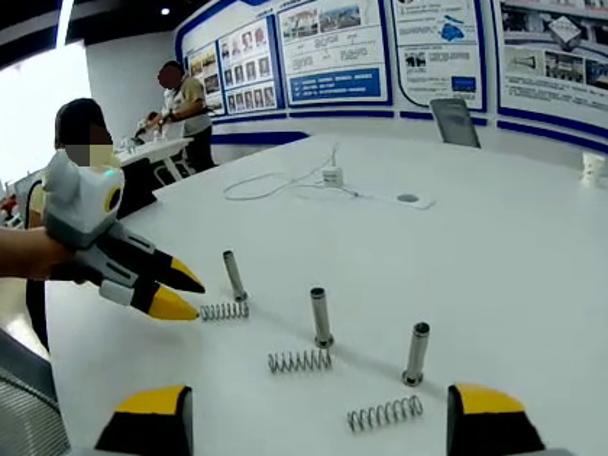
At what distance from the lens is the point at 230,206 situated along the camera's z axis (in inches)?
24.18

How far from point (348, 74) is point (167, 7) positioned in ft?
10.03

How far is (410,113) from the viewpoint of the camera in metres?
2.17

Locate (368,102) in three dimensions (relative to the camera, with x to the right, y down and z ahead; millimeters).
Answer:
(529, -1071, 2375)

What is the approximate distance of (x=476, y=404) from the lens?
0.07 meters

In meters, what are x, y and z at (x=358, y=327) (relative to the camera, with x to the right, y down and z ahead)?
(0.050, 0.092, 0.267)

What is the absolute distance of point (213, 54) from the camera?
11.413 ft

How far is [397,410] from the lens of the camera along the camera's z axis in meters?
0.18

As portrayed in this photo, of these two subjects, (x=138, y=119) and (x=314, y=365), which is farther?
(x=138, y=119)

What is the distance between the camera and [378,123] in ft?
7.89

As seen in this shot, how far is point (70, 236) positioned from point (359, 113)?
2.58 meters

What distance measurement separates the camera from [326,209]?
1.757ft

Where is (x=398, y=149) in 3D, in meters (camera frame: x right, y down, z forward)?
(0.303, -0.256, 0.927)

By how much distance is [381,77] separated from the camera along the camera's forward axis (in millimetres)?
2185

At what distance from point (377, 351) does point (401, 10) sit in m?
2.43

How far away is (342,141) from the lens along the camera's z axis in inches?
45.29

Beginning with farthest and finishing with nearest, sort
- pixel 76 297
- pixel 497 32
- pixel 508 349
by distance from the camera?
pixel 497 32, pixel 76 297, pixel 508 349

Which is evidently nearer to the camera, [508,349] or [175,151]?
[508,349]

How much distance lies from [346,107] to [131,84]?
3.47 metres

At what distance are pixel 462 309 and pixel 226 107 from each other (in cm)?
405.7

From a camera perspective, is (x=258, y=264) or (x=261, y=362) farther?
(x=258, y=264)

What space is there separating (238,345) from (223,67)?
13.083 feet

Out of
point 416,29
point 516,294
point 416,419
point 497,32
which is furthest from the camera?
point 416,29
